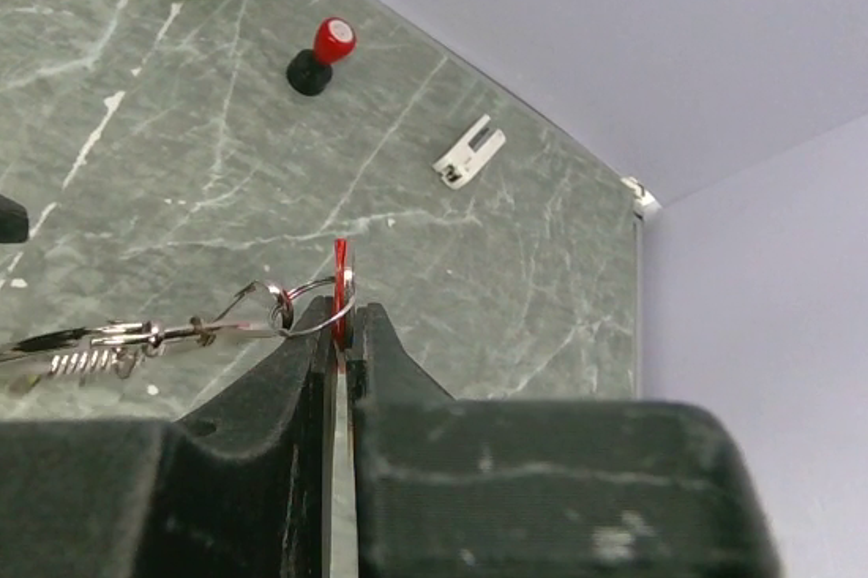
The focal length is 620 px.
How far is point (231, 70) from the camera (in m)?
0.561
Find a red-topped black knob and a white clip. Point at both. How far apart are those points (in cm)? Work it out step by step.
Red-topped black knob: at (308, 75), depth ≈ 57.9 cm
White clip: at (466, 158), depth ≈ 64.3 cm
Gap in the image plane ≈ 17.1 cm
Depth gap = 64.3 − 57.9 = 6.4 cm
Distance = √(gap in the image plane² + depth gap²) = √(17.1² + 6.4²) = 18.3 cm
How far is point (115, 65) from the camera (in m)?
0.502
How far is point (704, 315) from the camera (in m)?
0.727
